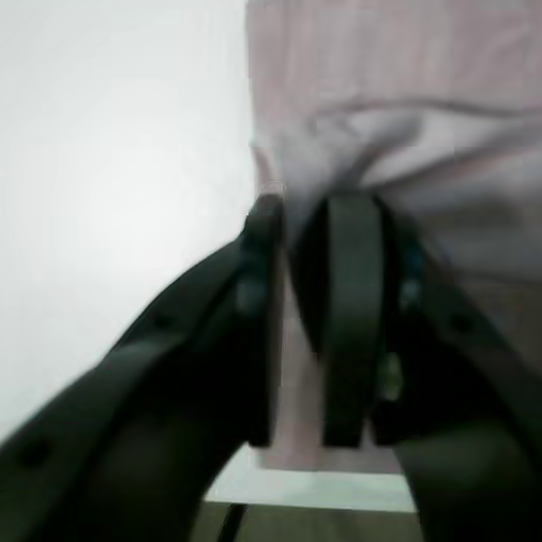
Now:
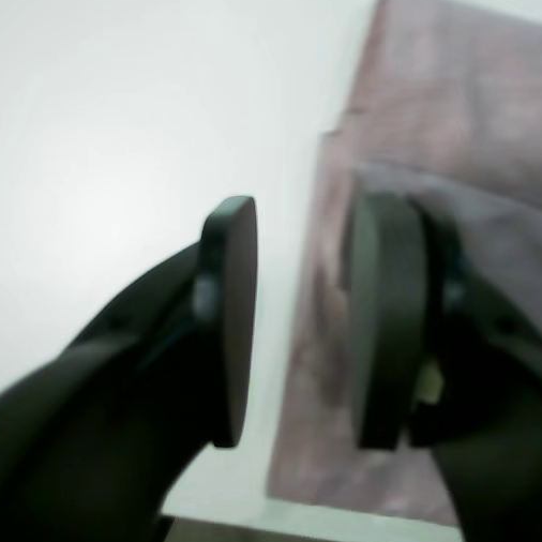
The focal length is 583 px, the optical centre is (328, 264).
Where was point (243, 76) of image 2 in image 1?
out of view
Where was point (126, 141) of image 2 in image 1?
[64, 78]
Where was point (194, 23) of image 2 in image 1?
out of view
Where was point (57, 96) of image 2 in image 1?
out of view
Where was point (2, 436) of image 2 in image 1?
on the gripper
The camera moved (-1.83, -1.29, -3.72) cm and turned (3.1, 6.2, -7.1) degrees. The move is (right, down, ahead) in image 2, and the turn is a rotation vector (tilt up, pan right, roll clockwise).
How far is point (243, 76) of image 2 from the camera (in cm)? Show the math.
In image 1: out of view, so can't triangulate
Estimated depth ≈ 19.6 cm
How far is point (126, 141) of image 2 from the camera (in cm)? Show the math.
In image 1: (64, 78)
Lens distortion: small
Corrected for the turn = (64, 78) rotated by (-3.1, -6.2, 7.1) degrees = (14, 67)
Parallax in x = 14 - 126 = -112 px
Pixels from centre = 14 - 328 = -314 px
Depth = (focal length × move right - pixels from centre × move ahead) / parallax = (583 × (-1.83) - (-314) × (-3.72)) / (-112) = (-1066.89 - 1168.08) / (-112) = -2234.97 / (-112) = 20.0 cm
